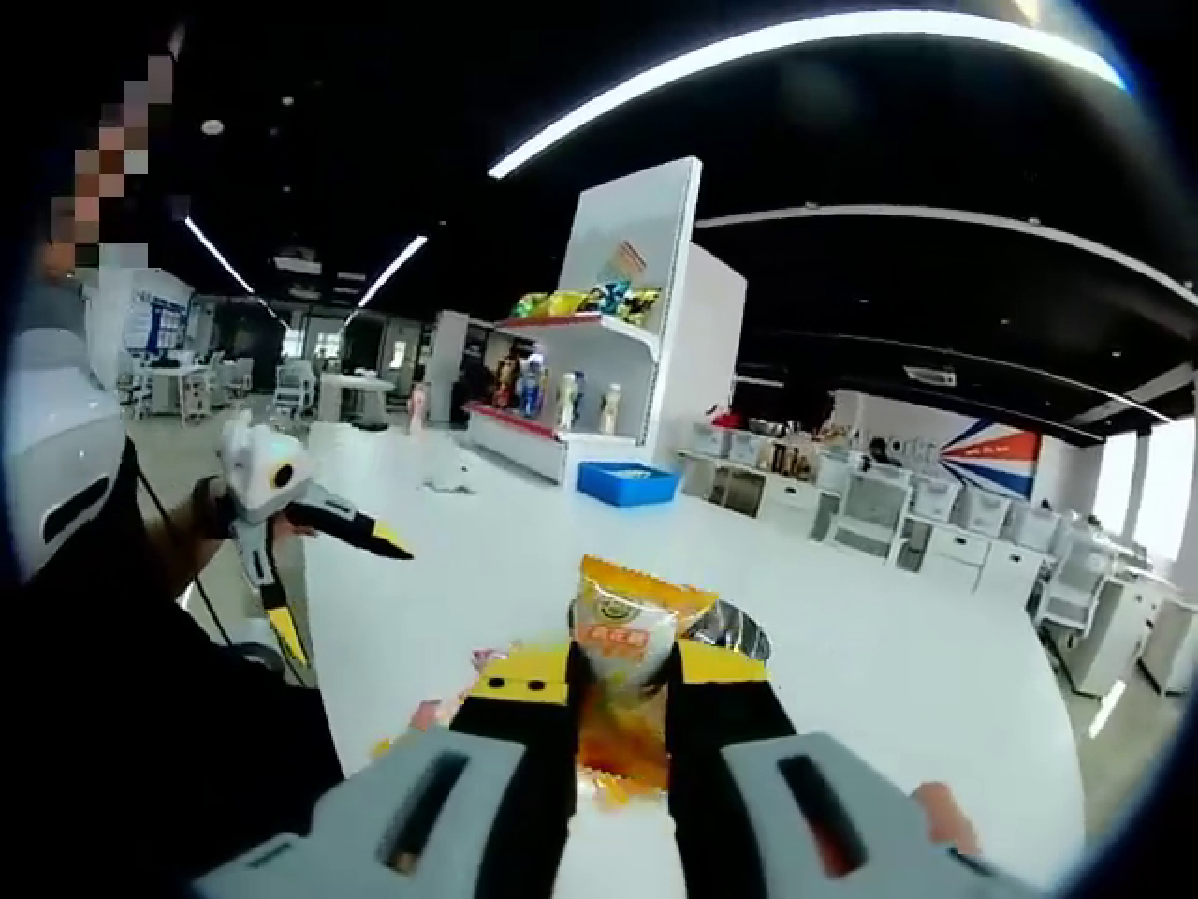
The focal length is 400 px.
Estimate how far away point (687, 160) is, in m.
1.263
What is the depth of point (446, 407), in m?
7.139
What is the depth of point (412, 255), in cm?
446.1
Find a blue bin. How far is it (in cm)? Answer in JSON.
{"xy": [613, 482], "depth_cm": 109.7}
